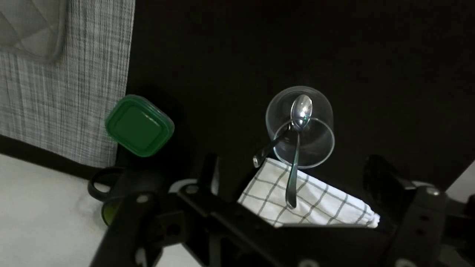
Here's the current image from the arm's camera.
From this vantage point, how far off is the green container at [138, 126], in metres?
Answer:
Roughly 0.411m from the viewpoint.
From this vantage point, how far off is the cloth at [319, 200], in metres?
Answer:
Roughly 0.458m from the viewpoint.
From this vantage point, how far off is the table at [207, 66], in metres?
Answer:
Roughly 0.392m from the viewpoint.
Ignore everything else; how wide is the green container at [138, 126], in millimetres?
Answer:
Looks like 90mm.
